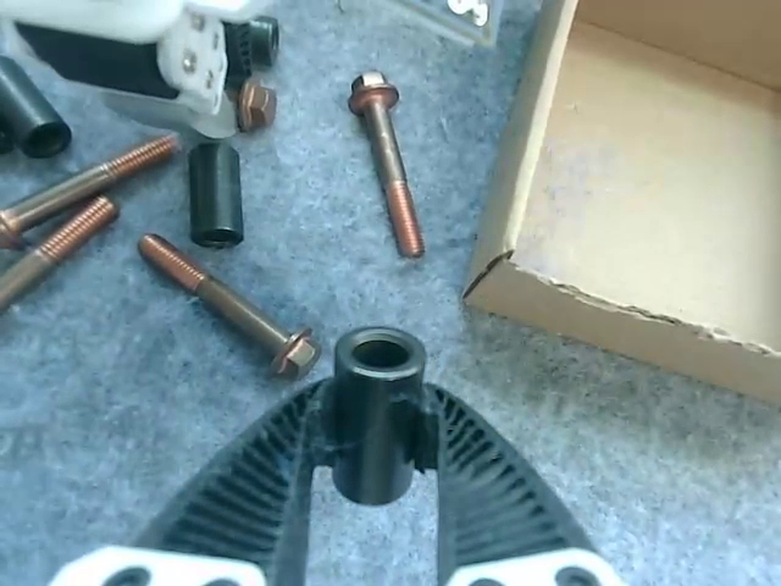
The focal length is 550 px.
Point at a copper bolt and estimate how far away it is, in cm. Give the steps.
Pixel: (294, 350)
Opposite edges: (153, 266), (312, 365)
Apparent size = sqrt((312 - 153)^2 + (365 - 266)^2) = 187 px
Real size: about 6.8 cm
Distance from the camera = focal length * real size / apparent size = 550 * 6.8 / 187 = 20.0 cm
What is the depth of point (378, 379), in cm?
10.3
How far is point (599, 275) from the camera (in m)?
0.220
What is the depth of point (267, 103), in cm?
21.3
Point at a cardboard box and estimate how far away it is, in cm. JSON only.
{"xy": [630, 231], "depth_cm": 22.8}
